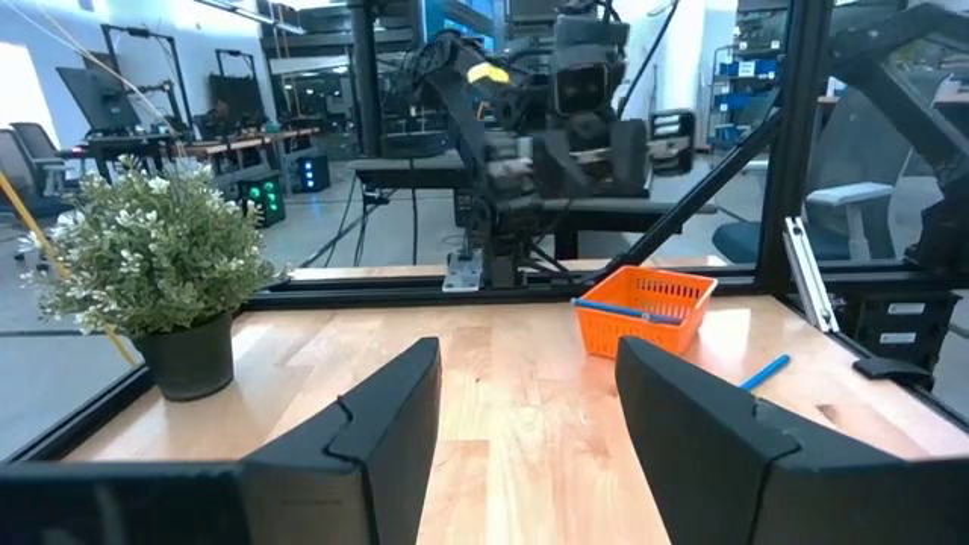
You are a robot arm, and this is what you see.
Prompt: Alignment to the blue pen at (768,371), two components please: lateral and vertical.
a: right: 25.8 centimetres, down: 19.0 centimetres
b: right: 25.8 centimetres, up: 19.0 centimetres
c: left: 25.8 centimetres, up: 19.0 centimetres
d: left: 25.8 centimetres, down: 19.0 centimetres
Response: a

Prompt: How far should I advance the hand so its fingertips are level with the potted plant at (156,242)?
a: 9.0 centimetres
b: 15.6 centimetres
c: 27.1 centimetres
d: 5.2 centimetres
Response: c

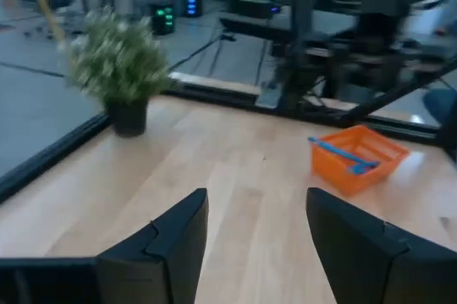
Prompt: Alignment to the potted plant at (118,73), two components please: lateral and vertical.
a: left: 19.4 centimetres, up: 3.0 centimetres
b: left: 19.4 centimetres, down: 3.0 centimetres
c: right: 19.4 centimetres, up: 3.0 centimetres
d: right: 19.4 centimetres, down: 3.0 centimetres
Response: a

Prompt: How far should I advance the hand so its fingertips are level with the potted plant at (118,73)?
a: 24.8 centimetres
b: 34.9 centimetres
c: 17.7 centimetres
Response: b

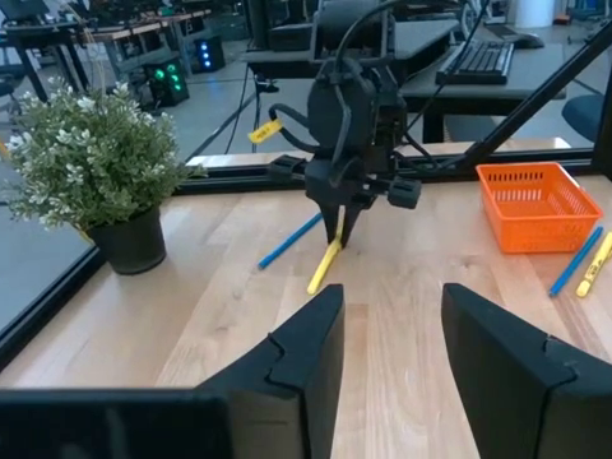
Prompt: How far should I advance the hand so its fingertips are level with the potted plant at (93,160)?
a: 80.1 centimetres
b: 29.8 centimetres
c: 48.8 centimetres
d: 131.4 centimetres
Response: b

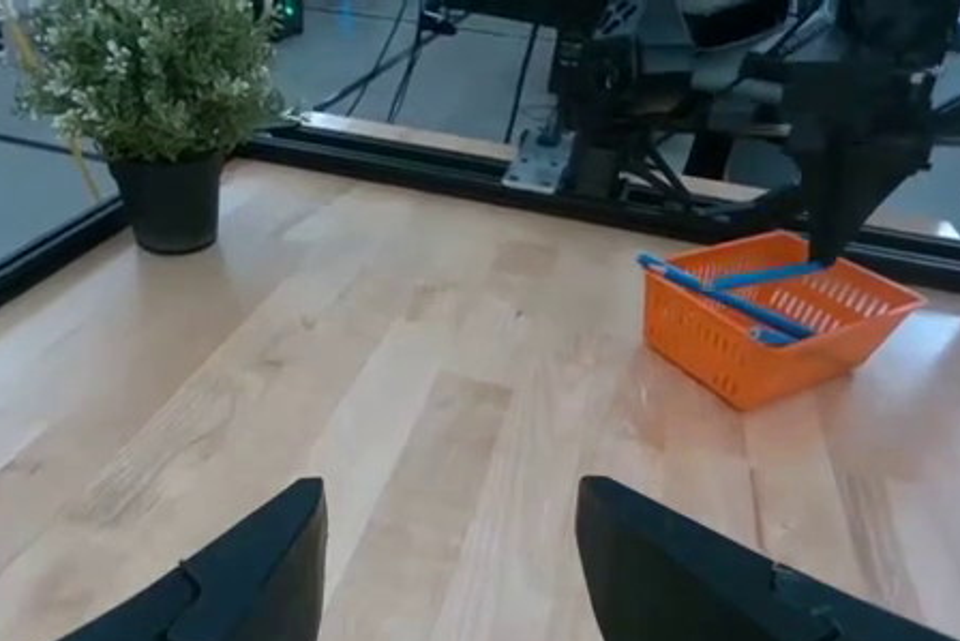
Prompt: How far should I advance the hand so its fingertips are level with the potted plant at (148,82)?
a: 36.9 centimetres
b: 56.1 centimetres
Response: a

